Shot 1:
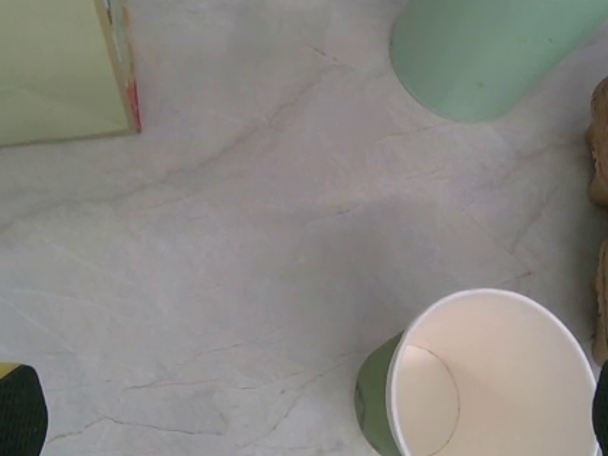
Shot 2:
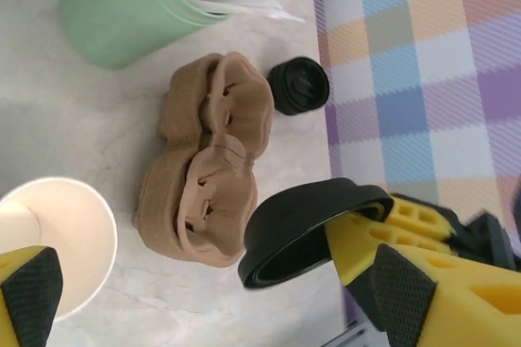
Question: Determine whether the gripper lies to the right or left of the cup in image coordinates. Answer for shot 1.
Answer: Left

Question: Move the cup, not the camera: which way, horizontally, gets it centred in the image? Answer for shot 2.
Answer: Right

